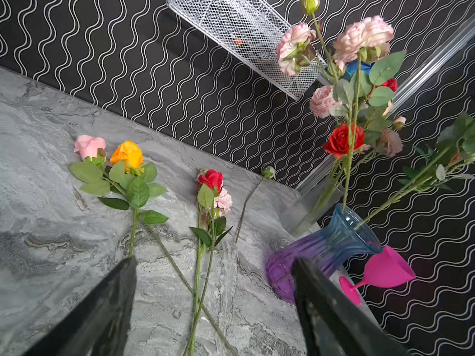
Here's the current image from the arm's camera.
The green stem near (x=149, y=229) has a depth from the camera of 15.8in.
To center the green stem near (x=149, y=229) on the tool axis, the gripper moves 4.9in left and 8.0in down.
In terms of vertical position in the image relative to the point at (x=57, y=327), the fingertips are further up.
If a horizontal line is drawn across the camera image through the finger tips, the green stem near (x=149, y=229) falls above it.
